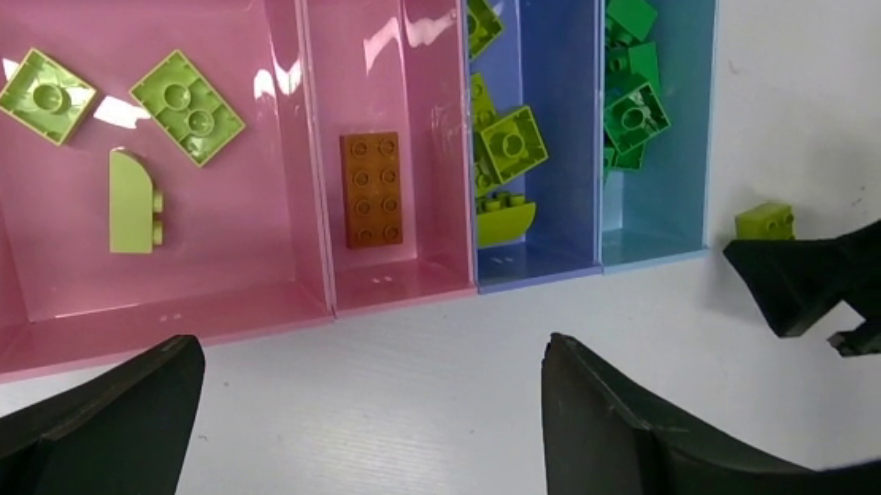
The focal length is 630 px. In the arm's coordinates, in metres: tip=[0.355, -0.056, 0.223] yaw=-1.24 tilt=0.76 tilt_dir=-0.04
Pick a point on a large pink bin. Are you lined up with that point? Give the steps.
Large pink bin: at (72, 291)
Spot straight below the gripper: (240, 248)
Gap right in the image ≈ -0.086 m
Gap up in the image ≈ -0.019 m
Image right, in the arm's axes = (cos(yaw), sin(yaw)) = (cos(-1.24), sin(-1.24)) = (0.325, -0.946)
Image up, in the arm's axes = (-sin(yaw), cos(yaw)) = (0.946, 0.325)
Move = gap right × image right + gap up × image up = -0.086 × (0.325, -0.946) + (-0.019) × (0.946, 0.325) = (-0.046, 0.075) m
Target = tip + move = (0.355, -0.056) + (-0.046, 0.075) = (0.309, 0.019) m
Distance to move = √((-0.046)² + 0.075²) = 0.088 m
Lined up (within 0.02 m)? 0.088 ≥ 0.02, so no
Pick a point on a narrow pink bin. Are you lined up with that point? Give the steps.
Narrow pink bin: at (397, 26)
Spot straight below the gripper: (240, 248)
Gap right in the image ≈ 0.088 m
Gap up in the image ≈ 0.122 m
Image right, in the arm's axes = (cos(yaw), sin(yaw)) = (cos(-1.24), sin(-1.24)) = (0.325, -0.946)
Image up, in the arm's axes = (-sin(yaw), cos(yaw)) = (0.946, 0.325)
Move = gap right × image right + gap up × image up = 0.088 × (0.325, -0.946) + 0.122 × (0.946, 0.325) = (0.144, -0.044) m
Target = tip + move = (0.355, -0.056) + (0.144, -0.044) = (0.499, -0.100) m
Distance to move = √(0.144² + (-0.044)²) = 0.151 m
Lined up (within 0.02 m)? 0.151 ≥ 0.02, so no
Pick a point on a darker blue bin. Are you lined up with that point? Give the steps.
Darker blue bin: at (548, 8)
Spot straight below the gripper: (240, 248)
Gap right in the image ≈ 0.166 m
Gap up in the image ≈ 0.131 m
Image right, in the arm's axes = (cos(yaw), sin(yaw)) = (cos(-1.24), sin(-1.24)) = (0.325, -0.946)
Image up, in the arm's axes = (-sin(yaw), cos(yaw)) = (0.946, 0.325)
Move = gap right × image right + gap up × image up = 0.166 × (0.325, -0.946) + 0.131 × (0.946, 0.325) = (0.178, -0.114) m
Target = tip + move = (0.355, -0.056) + (0.178, -0.114) = (0.533, -0.170) m
Distance to move = √(0.178² + (-0.114)²) = 0.211 m
Lined up (within 0.02 m)? 0.211 ≥ 0.02, so no
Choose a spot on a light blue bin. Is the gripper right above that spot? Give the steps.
Light blue bin: at (659, 222)
Spot straight below the gripper: (240, 248)
Gap right in the image ≈ 0.251 m
Gap up in the image ≈ 0.013 m
Image right, in the arm's axes = (cos(yaw), sin(yaw)) = (cos(-1.24), sin(-1.24)) = (0.325, -0.946)
Image up, in the arm's axes = (-sin(yaw), cos(yaw)) = (0.946, 0.325)
Move = gap right × image right + gap up × image up = 0.251 × (0.325, -0.946) + 0.013 × (0.946, 0.325) = (0.094, -0.233) m
Target = tip + move = (0.355, -0.056) + (0.094, -0.233) = (0.449, -0.289) m
Distance to move = √(0.094² + (-0.233)²) = 0.251 m
Lined up (within 0.02 m)? 0.251 ≥ 0.02, so no
